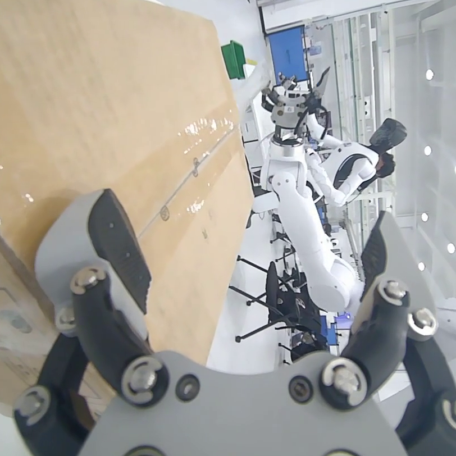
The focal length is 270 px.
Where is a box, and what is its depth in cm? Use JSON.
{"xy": [23, 93], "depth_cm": 8.7}
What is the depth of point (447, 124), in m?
5.034
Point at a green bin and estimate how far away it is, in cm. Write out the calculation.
Location: (232, 51)
Endpoints: (230, 42), (238, 78)
Apparent size = √((238 - 230)² + (78 - 42)²) = 37 px
Real size ≈ 24.6 cm
Distance = focal length × real size / apparent size = 270 × 24.6 / 37 = 179.5 cm
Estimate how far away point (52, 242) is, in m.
0.085
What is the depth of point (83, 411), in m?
0.069
